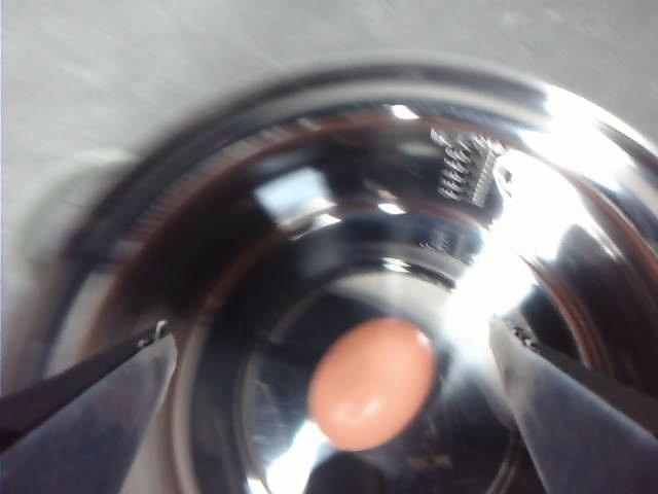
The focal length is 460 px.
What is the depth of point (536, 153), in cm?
16.7
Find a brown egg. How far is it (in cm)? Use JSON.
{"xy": [371, 381], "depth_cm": 18.0}
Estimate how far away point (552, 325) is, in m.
0.211
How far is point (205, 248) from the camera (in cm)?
20.0
